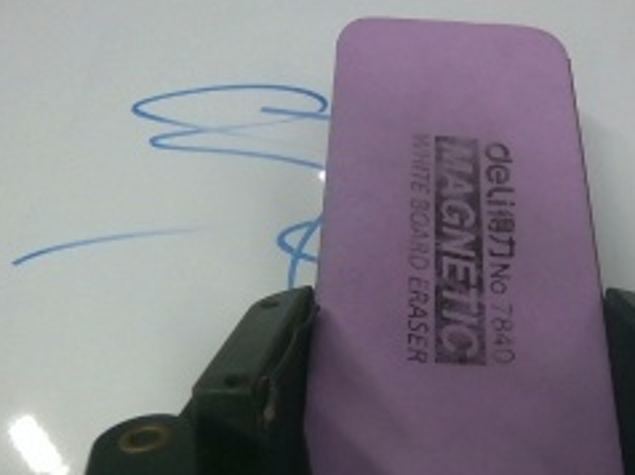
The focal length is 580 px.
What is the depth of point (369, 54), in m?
0.116
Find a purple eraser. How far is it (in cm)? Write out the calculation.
Location: (460, 414)
Opposite edges: (318, 298), (601, 298)
Apparent size = 601 − 318 = 283 px
Physical size ≈ 4.5 cm
Distance = focal length × physical size / apparent size = 580 × 4.5 / 283 = 9.2 cm
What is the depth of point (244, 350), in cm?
7.7
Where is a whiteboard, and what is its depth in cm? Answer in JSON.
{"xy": [81, 198], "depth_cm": 15.4}
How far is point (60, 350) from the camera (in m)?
0.136
